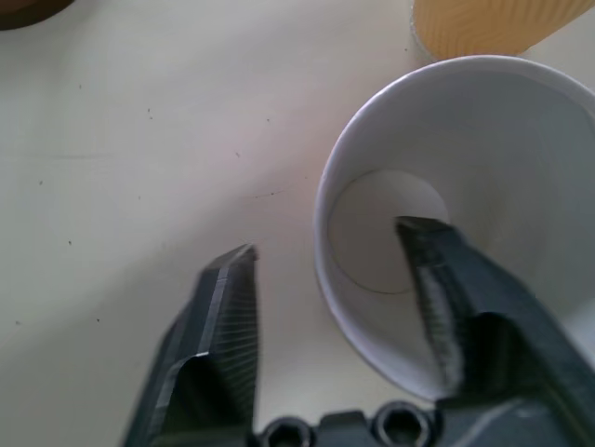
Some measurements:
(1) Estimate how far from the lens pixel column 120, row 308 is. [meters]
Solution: 0.142 meters.
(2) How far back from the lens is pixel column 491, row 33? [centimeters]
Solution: 13.7 centimeters.
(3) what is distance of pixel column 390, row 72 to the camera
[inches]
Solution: 6.3 inches.
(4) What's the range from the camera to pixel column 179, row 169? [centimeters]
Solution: 14.9 centimeters.
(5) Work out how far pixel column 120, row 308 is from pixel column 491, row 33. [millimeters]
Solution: 177 millimeters.
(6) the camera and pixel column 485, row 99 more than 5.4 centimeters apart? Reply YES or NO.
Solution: YES.
